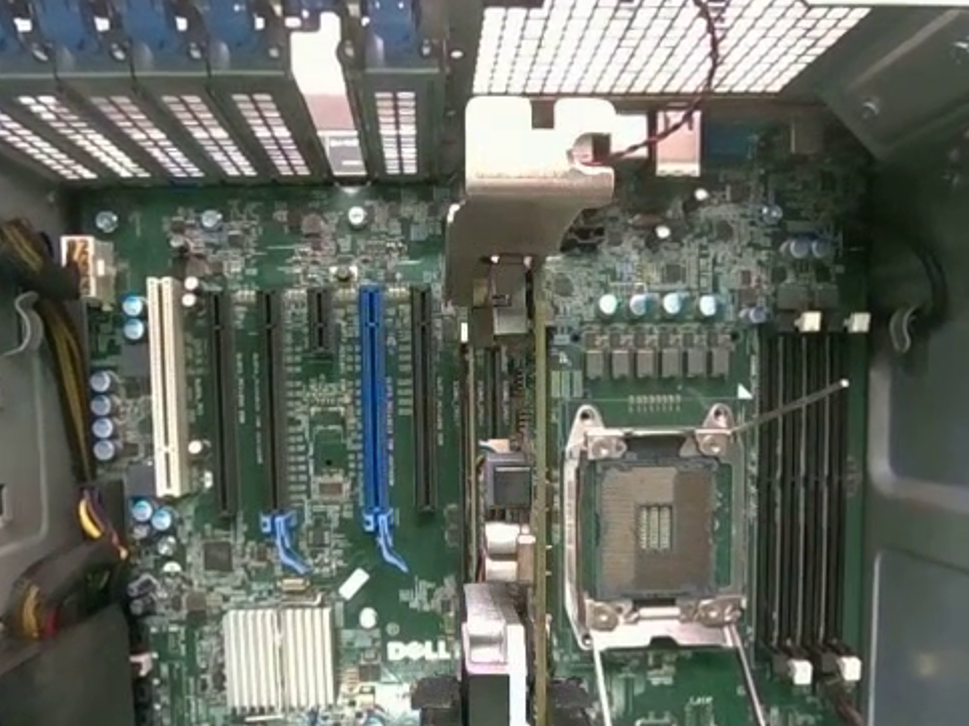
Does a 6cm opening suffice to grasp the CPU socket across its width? no
